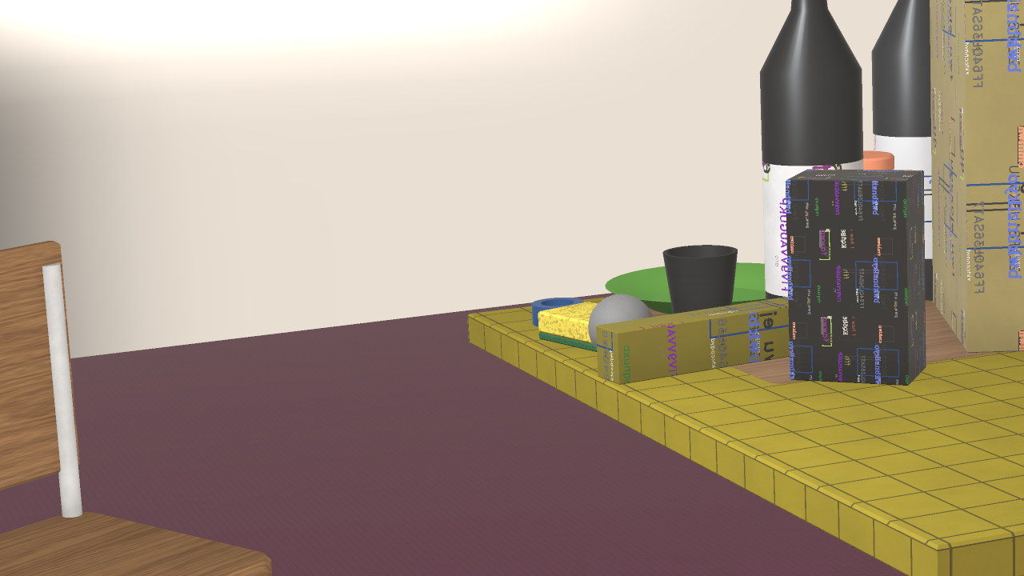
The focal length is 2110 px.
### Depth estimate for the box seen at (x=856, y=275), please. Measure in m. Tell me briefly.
Maybe 1.66 metres.

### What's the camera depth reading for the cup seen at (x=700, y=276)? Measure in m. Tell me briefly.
About 1.84 metres.

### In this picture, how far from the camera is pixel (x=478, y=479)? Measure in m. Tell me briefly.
About 4.74 metres.

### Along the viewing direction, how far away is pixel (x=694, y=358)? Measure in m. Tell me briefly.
Depth: 1.74 metres.

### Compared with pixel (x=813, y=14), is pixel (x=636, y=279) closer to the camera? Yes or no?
No.

